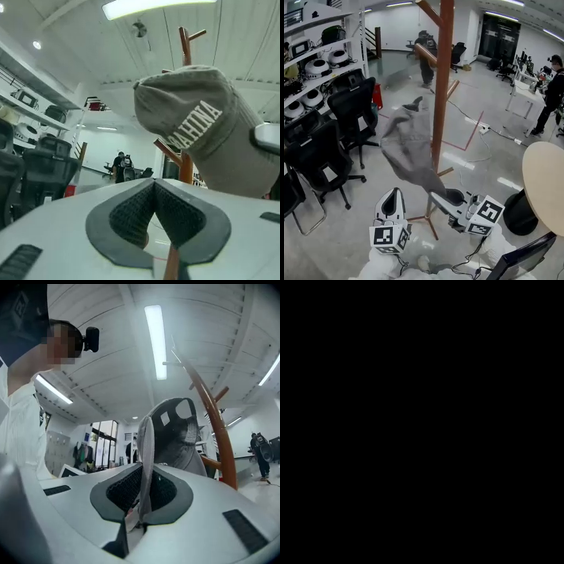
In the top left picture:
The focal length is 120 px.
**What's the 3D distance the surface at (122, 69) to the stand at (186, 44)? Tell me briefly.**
2.27 m

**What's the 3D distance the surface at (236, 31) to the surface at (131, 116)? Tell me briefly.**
3.99 m

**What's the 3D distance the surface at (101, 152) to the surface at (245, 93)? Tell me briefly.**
5.53 m

